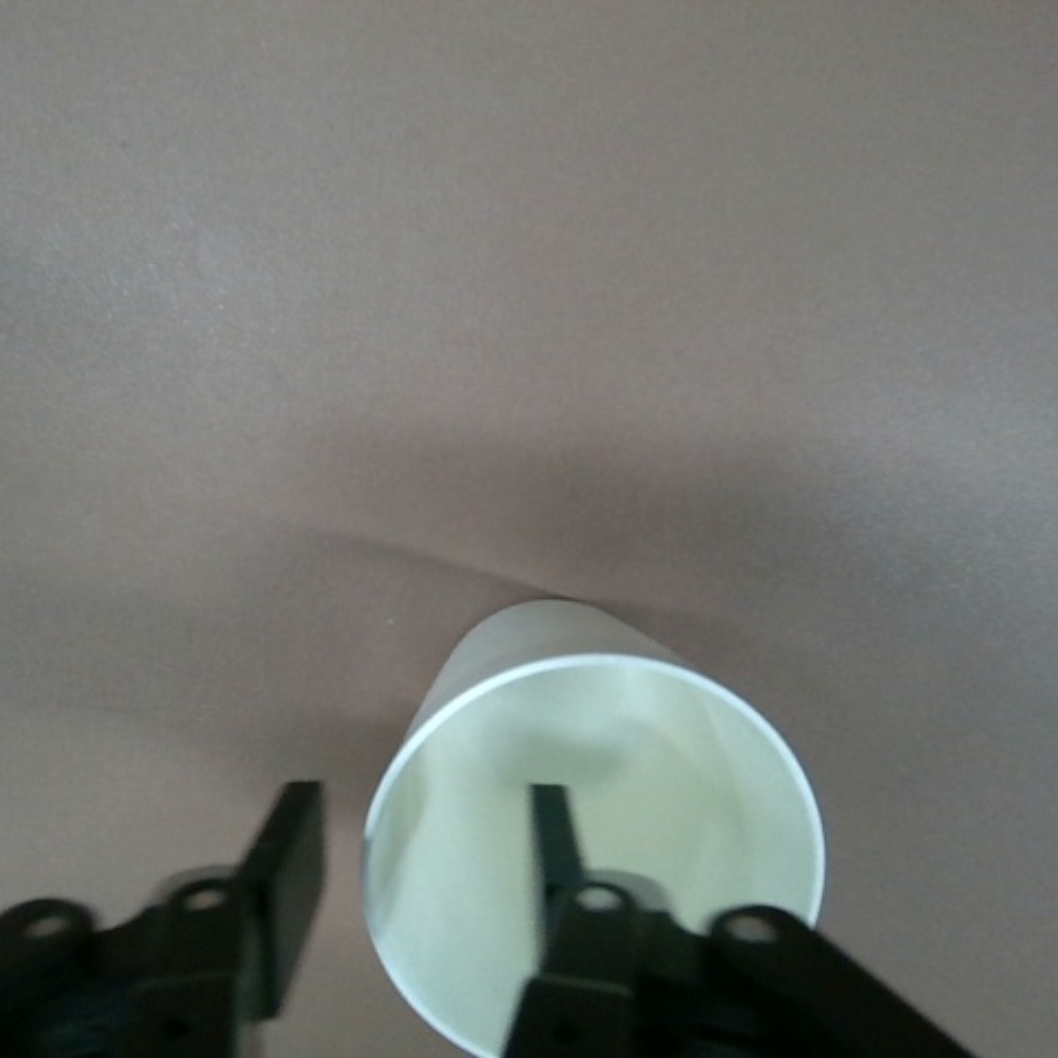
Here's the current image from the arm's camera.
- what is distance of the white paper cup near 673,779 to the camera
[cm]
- 20.6 cm
